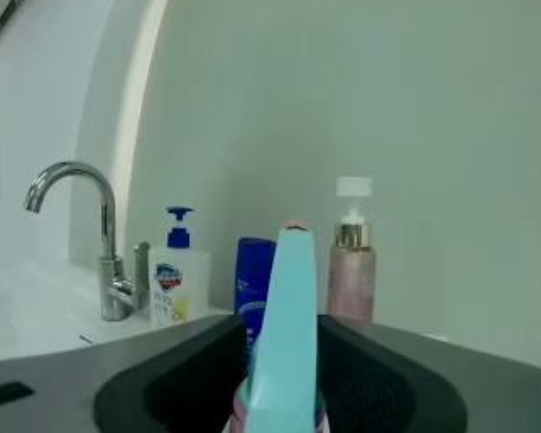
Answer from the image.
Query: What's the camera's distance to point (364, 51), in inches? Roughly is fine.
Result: Around 17 inches.
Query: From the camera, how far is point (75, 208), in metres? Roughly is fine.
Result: Around 0.56 metres.
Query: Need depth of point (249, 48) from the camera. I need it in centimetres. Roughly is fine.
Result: Around 54 centimetres.
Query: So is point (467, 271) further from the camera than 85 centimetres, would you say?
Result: Nope.
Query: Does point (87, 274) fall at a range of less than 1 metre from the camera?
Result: Yep.
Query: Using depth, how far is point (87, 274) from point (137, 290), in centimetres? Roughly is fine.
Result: Around 28 centimetres.
